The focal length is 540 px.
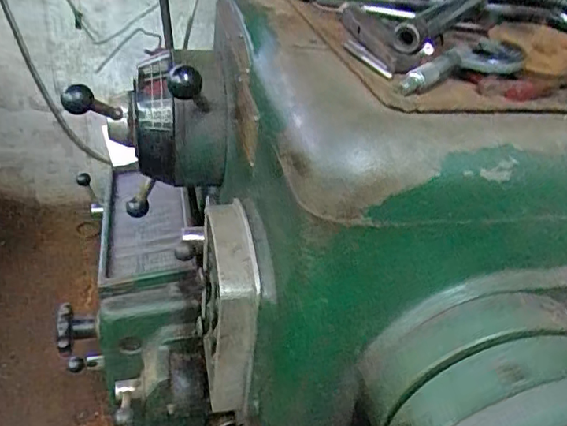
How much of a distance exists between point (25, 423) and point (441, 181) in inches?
60.56

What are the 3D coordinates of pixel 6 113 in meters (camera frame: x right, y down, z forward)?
(-0.898, -0.323, 1.756)

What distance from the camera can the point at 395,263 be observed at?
0.376 m

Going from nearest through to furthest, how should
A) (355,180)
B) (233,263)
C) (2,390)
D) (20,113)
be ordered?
(355,180), (233,263), (2,390), (20,113)

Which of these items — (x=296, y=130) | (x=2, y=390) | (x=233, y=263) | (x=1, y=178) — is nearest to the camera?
(x=296, y=130)

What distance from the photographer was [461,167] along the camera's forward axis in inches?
13.68

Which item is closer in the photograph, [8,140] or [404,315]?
[404,315]

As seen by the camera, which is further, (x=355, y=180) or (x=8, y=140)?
(x=8, y=140)

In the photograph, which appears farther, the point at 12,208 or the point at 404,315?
the point at 12,208

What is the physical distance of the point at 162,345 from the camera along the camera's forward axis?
2.323ft

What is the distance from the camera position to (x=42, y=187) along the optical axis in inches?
79.38

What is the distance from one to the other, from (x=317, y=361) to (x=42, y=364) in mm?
1451

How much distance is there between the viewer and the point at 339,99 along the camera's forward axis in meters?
0.382

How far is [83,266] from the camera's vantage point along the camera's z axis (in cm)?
195.9

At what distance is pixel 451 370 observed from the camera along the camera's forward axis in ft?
1.217

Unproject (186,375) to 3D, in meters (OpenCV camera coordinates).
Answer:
(-0.127, 0.212, 0.707)

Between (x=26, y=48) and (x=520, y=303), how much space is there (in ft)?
5.019

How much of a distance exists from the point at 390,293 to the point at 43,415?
144.4 cm

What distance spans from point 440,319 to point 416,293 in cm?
2.6

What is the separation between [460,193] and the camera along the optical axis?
35.0cm

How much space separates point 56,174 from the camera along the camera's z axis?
1952mm

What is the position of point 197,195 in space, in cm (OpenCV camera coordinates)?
(-12.8, -2.6, 80.2)

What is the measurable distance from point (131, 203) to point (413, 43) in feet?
1.332
